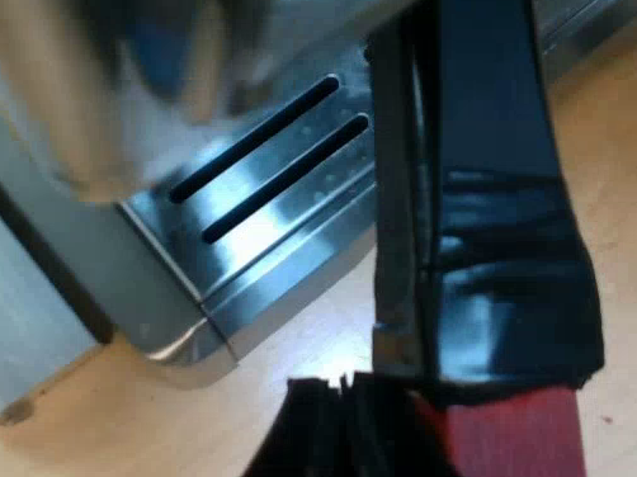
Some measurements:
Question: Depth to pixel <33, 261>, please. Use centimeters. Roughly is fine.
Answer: approx. 23 cm

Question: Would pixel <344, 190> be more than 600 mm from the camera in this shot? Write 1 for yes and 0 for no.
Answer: 0

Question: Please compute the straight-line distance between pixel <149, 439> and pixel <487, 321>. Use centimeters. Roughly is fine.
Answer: approx. 20 cm

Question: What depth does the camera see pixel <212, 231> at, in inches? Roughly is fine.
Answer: approx. 9 in

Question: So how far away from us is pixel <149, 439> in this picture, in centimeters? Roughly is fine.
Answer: approx. 27 cm

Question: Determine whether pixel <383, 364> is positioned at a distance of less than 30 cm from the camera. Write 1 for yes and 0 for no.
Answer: 1

